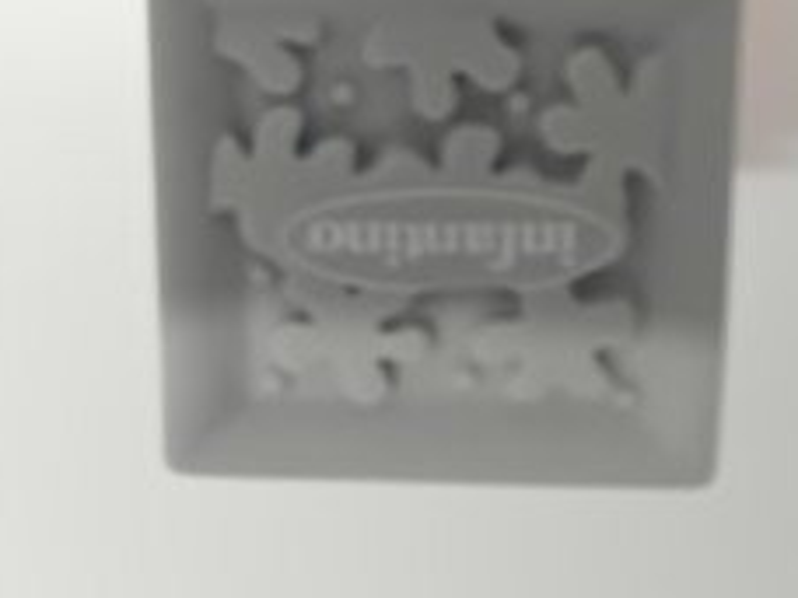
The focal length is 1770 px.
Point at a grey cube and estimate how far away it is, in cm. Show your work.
Location: (446, 78)
Opposite edges: (160, 161), (730, 177)
Apparent size = sqrt((730 - 160)^2 + (177 - 161)^2) = 570 px
Real size ≈ 5.4 cm
Distance from the camera = focal length * real size / apparent size = 1770 * 5.4 / 570 = 16.8 cm
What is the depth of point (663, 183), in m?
0.167
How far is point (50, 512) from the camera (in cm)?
29.8
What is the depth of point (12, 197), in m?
0.282
